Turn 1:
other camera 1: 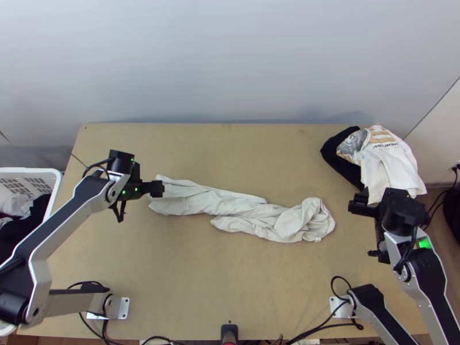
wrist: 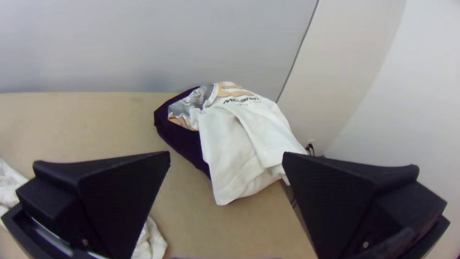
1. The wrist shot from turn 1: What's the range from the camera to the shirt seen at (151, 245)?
Roughly 22.1 cm from the viewpoint.
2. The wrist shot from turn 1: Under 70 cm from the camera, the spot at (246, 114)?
yes
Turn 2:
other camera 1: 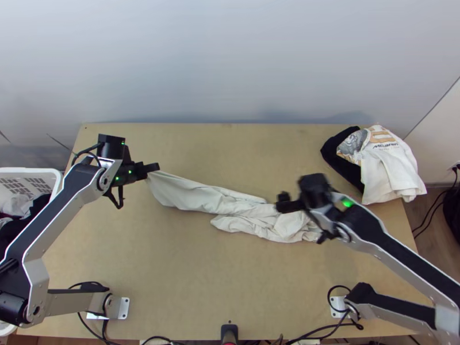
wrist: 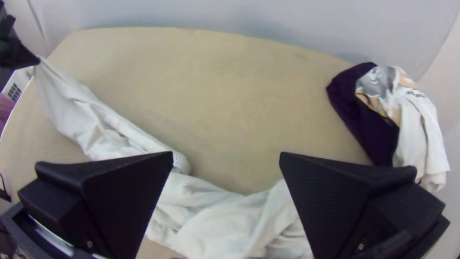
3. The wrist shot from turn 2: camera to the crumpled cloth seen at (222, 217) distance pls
I'd estimate 19.1 cm.
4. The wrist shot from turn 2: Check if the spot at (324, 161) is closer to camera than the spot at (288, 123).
yes
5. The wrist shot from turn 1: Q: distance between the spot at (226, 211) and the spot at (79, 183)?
About 31.3 cm apart.
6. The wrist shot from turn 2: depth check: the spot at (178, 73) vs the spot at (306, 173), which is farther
I think the spot at (178, 73).
